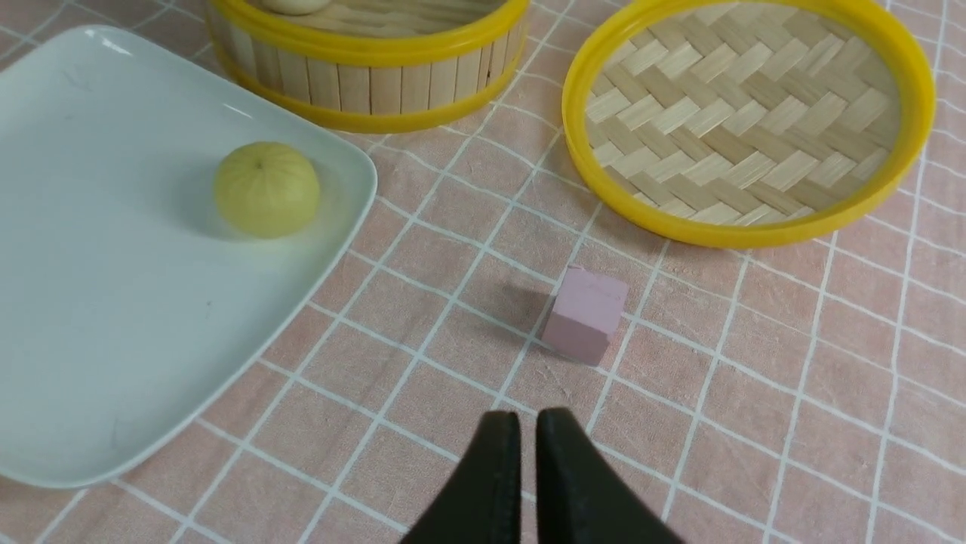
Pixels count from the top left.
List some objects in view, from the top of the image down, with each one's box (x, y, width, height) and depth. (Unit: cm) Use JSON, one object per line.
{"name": "yellow rimmed bamboo basket", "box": [206, 0, 323, 133], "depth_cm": 41.2}
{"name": "yellow rimmed bamboo lid", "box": [564, 0, 370, 247], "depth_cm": 46.9}
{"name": "white tray", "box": [0, 26, 377, 462], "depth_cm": 35.0}
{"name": "yellow-green ball", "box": [214, 142, 107, 97], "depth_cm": 35.6}
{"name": "pink block", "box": [542, 266, 87, 100], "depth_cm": 35.2}

